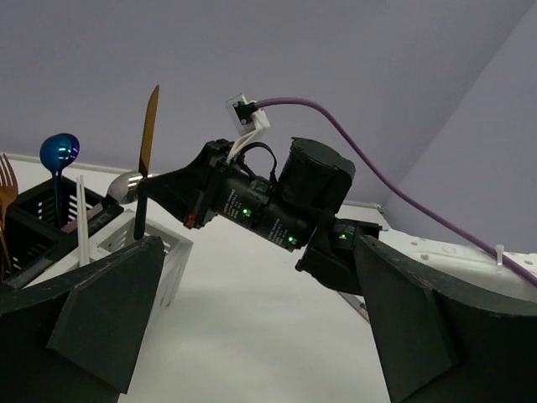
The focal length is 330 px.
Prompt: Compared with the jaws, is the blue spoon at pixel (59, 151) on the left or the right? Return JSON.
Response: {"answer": "left"}

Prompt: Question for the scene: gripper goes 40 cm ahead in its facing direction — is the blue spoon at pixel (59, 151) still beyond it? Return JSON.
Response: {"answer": false}

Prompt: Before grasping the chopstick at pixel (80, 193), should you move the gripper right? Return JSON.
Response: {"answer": false}

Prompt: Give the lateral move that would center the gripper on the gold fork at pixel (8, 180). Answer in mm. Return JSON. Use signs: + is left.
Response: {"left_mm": 302}

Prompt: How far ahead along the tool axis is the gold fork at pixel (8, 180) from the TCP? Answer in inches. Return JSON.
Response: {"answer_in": 7}

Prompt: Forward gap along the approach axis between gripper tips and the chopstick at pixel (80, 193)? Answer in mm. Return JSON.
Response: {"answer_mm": 167}

